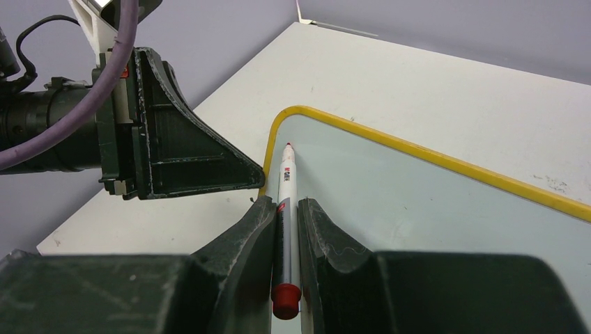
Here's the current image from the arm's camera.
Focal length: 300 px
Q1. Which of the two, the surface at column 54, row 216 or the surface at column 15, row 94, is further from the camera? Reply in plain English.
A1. Depth comparison of the surface at column 54, row 216 and the surface at column 15, row 94: the farther is the surface at column 54, row 216.

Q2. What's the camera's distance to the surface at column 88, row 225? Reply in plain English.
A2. The camera is separated from the surface at column 88, row 225 by 48.8 centimetres.

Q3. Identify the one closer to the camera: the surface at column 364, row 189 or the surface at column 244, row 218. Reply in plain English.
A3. For the surface at column 364, row 189 versus the surface at column 244, row 218, closer to the camera is the surface at column 244, row 218.

